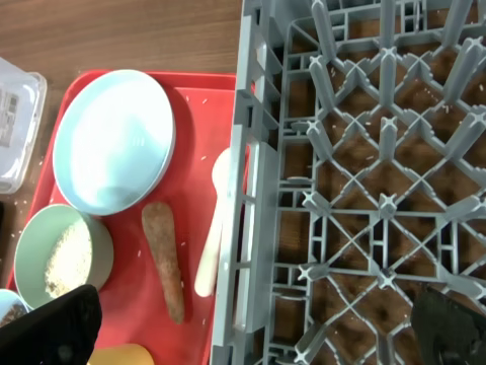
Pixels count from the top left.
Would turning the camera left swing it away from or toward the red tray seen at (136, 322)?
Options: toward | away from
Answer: toward
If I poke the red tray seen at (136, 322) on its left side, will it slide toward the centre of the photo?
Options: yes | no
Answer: yes
